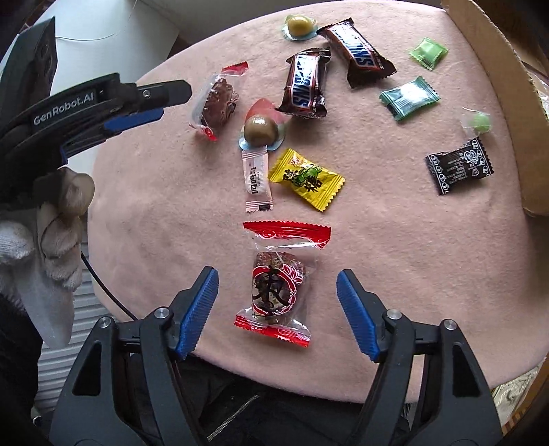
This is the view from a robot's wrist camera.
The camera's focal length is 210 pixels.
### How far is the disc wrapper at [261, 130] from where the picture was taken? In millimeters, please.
I'd say 152 mm.

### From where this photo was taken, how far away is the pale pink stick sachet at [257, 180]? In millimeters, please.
About 159 mm from the camera.

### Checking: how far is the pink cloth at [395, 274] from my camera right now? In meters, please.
About 0.121 m.

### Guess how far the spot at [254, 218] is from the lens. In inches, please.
Around 6.5 in.

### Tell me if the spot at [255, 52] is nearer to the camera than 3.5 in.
no

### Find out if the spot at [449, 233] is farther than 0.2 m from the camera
no

